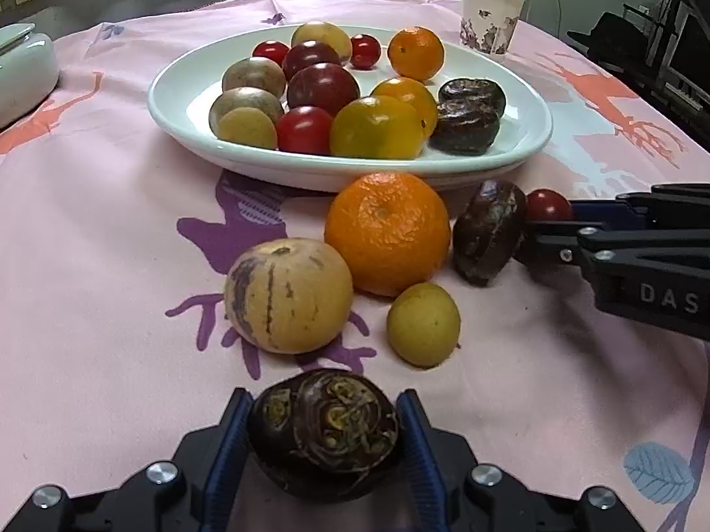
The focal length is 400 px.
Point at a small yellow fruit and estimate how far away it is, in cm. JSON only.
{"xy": [422, 316], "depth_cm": 12.5}
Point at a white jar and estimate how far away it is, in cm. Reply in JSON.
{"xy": [24, 60], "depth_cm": 24.3}
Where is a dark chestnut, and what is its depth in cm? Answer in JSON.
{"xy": [321, 430], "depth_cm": 9.9}
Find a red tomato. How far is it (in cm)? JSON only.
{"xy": [303, 131], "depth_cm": 17.5}
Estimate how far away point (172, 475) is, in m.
0.076
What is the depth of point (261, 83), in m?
0.219
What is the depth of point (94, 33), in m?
0.395
